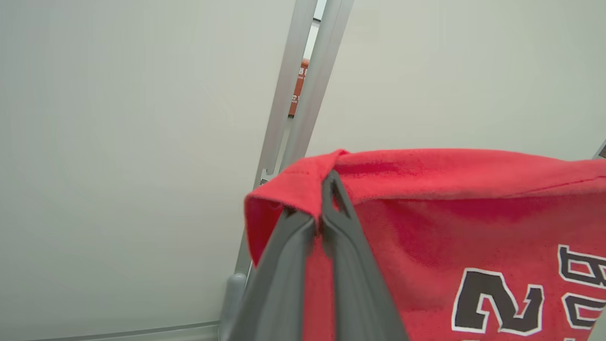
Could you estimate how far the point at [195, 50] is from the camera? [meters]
~0.363 m
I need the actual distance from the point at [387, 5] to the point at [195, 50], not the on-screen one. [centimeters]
~28.6 cm
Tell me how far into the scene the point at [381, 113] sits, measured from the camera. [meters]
~0.484 m
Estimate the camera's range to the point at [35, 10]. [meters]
~0.293 m
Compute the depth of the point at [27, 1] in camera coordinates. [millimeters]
~287 mm
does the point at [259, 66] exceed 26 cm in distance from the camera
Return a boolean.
true
